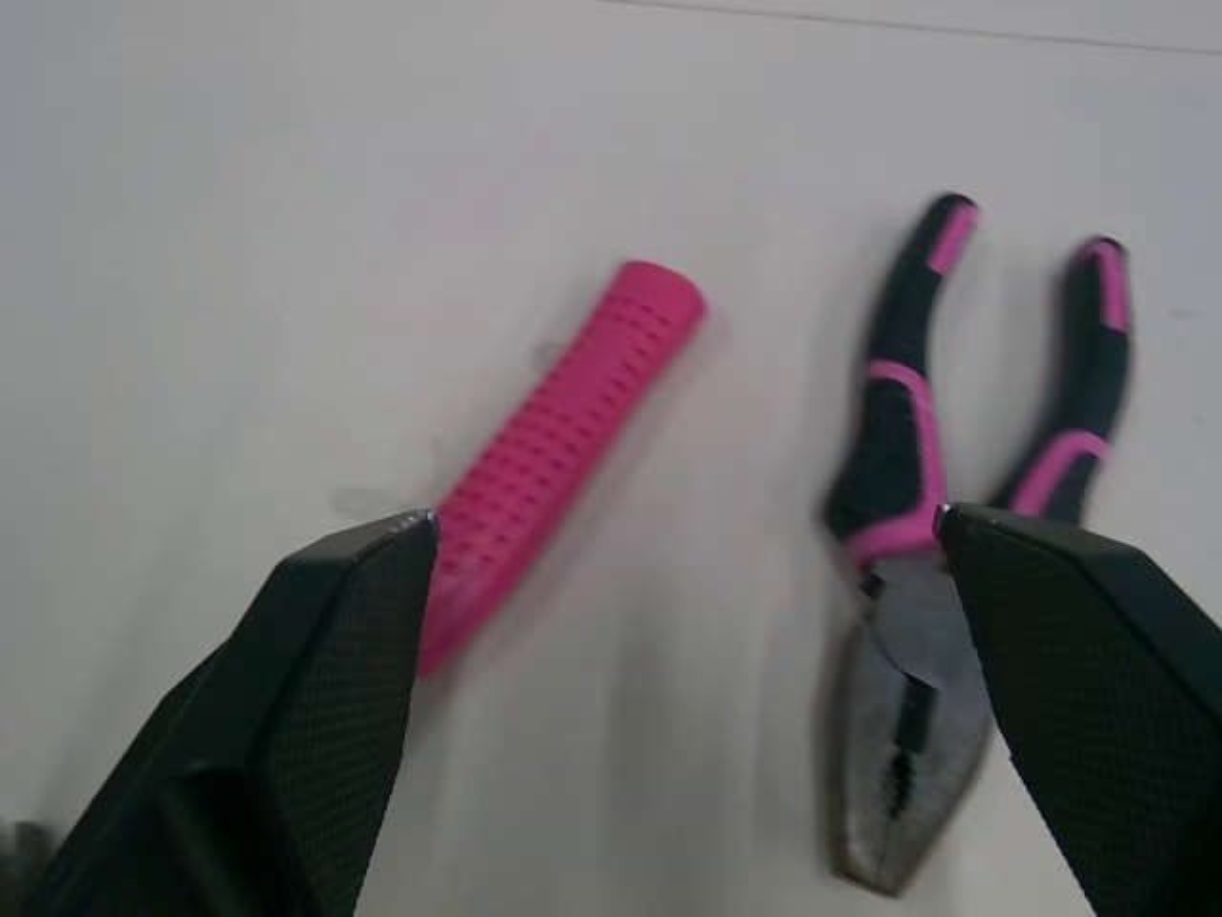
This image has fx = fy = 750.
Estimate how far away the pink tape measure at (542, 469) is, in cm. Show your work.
Actual size ≈ 2.0 cm
Endpoints: (495, 436), (575, 492)
Size in pixels = √((575 - 495)² + (492 - 436)²) = 98 px
Depth = focal length × actual size / size in pixels = 750 × 2.0 / 98 = 15.3 cm
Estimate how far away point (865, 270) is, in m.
0.188
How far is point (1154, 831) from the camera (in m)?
0.062
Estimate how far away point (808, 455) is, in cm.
16.7
